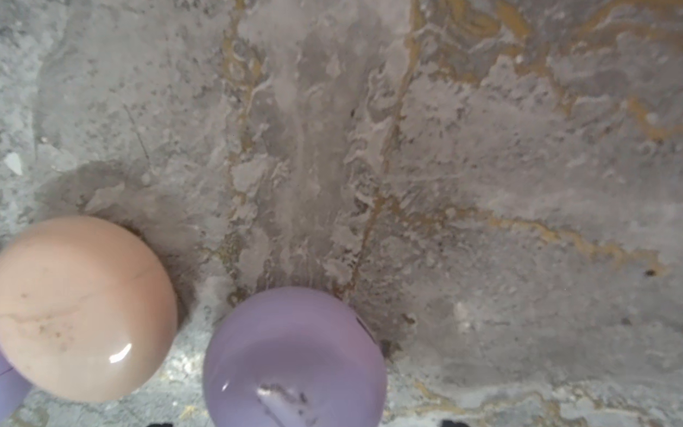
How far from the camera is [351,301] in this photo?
0.339 ft

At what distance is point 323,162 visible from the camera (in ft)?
0.31

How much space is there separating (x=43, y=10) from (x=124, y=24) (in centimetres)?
2.1

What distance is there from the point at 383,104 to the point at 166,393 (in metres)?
0.11

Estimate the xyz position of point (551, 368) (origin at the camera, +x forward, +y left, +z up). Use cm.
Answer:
(10.7, -5.9, -4.1)

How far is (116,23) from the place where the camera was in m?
0.09

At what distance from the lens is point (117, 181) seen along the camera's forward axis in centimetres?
9.6

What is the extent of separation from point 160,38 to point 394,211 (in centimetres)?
7.1

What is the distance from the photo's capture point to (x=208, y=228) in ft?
0.32

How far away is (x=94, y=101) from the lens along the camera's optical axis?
92mm

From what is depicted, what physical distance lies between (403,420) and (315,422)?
0.04 metres

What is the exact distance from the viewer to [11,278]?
82 millimetres

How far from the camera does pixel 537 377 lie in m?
0.11

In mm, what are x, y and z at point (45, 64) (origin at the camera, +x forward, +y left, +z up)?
(90, 77, 36)

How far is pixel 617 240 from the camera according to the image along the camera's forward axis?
0.10 m

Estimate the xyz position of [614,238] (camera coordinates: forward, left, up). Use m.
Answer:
(0.098, -0.068, -0.006)

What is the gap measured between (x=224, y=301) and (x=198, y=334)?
0.55 inches

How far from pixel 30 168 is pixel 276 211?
0.07 m
